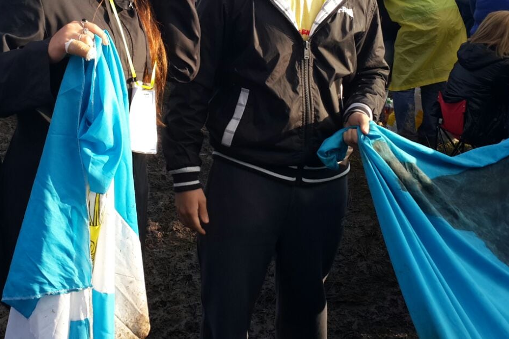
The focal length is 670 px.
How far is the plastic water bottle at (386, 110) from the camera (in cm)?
640.6
